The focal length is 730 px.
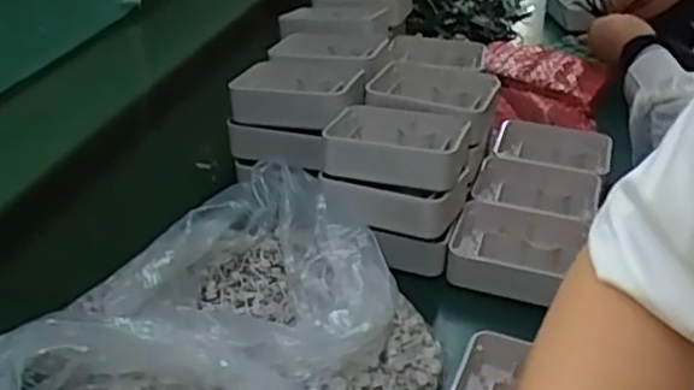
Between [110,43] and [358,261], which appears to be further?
[110,43]

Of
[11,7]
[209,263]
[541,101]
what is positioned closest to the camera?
[209,263]

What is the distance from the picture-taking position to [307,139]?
0.750m

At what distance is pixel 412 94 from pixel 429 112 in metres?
0.042

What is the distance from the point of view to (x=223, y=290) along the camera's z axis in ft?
2.116

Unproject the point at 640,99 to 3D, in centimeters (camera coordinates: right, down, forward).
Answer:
(36.4, -11.9, 90.7)

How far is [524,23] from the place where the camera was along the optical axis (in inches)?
51.50

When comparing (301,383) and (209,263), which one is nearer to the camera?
(301,383)

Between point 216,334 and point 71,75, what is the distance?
2.366ft

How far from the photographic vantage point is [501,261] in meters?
0.671

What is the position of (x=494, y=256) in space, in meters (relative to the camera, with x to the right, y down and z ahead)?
(0.137, 0.058, 0.680)

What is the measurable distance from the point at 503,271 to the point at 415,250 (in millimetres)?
83

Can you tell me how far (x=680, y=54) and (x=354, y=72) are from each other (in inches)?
17.77

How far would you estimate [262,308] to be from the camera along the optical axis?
0.624m

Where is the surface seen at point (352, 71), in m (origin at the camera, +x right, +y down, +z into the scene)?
(0.006, -0.133, 0.790)

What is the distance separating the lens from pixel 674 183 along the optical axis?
29.5 centimetres

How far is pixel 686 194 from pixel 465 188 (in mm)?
457

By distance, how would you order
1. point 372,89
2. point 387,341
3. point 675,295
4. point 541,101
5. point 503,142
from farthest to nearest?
point 541,101
point 503,142
point 372,89
point 387,341
point 675,295

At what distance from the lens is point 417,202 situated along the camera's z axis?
0.655m

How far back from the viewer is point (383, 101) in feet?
2.439

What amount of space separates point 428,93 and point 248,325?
34.3 centimetres

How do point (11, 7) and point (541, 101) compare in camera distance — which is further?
point (11, 7)

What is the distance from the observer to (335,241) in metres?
0.617
